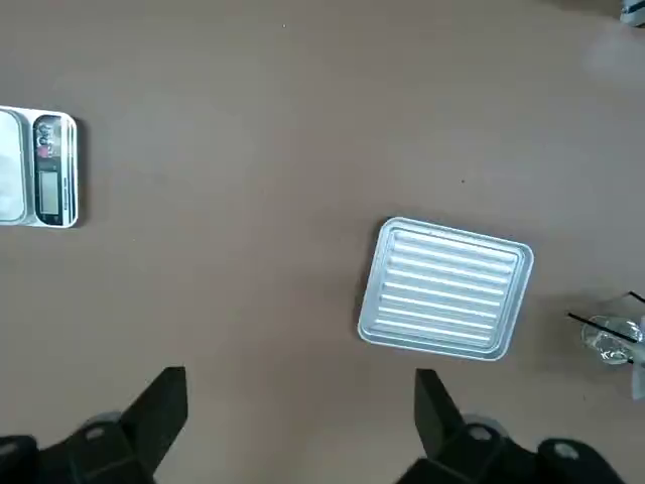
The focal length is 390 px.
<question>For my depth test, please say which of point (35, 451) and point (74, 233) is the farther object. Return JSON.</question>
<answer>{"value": "point (74, 233)"}</answer>
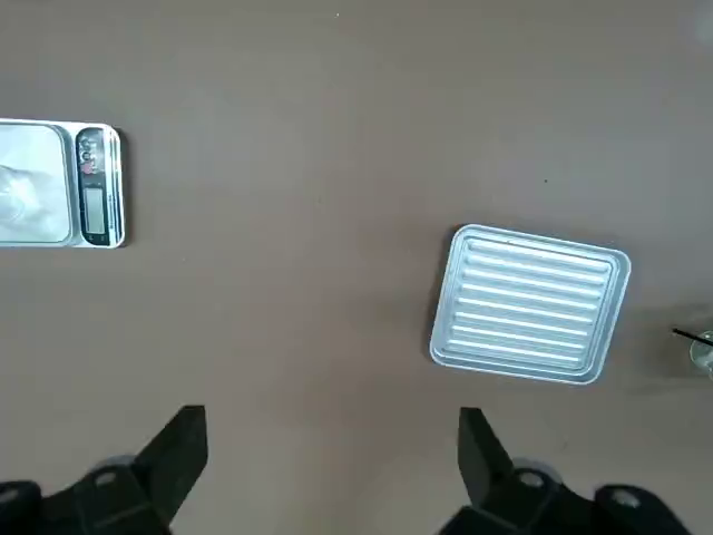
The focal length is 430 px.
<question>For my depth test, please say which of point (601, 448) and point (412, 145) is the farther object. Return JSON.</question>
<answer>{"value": "point (601, 448)"}</answer>
